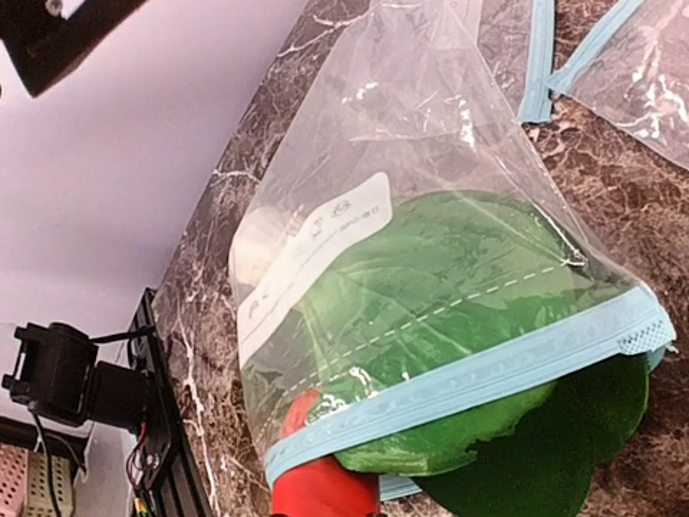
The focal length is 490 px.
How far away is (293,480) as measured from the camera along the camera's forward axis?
0.112 metres

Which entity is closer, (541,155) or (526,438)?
(526,438)

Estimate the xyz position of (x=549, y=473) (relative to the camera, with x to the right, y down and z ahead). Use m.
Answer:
(0.058, 0.059, 0.120)

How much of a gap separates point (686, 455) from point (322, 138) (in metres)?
0.319

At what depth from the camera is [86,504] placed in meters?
0.566

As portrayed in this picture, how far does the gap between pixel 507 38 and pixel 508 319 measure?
0.191 m

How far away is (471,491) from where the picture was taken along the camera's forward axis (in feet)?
0.384

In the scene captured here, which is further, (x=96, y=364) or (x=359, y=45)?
(x=96, y=364)

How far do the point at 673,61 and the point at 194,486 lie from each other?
402mm

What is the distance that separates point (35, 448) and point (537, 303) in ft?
2.522

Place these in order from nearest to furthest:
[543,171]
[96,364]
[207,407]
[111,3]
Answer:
[111,3] < [543,171] < [207,407] < [96,364]

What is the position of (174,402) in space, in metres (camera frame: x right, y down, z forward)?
(-0.159, 0.134, 0.426)

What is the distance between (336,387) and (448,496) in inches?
1.68

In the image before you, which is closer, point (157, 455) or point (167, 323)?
point (157, 455)

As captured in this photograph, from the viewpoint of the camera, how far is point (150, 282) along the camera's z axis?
63.2 centimetres

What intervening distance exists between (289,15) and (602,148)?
0.503 meters

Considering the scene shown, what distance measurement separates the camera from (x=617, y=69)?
0.181m

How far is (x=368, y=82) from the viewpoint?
0.336m

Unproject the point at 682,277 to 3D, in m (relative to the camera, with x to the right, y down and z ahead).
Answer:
(0.113, 0.005, 0.137)

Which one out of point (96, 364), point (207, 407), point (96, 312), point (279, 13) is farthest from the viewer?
point (96, 312)

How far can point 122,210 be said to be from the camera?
22.79 inches

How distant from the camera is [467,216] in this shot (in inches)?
5.45

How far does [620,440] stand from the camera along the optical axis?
0.124 metres
